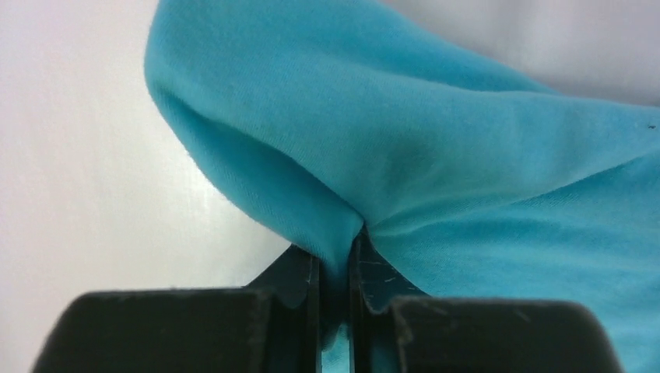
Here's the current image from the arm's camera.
[request] How much farther into the scene does point (89, 69) lie than point (570, 42)?
[reply] by 2.2 centimeters
[request] Camera distance of point (497, 242)?
[reply] About 13.7 centimeters.
[request] Please identify which of point (98, 65) and point (424, 67) is nearest the camera.
[reply] Point (424, 67), I think.
[request] What's the distance from my viewpoint to point (355, 118)?
[reply] It's about 11.4 centimeters away.
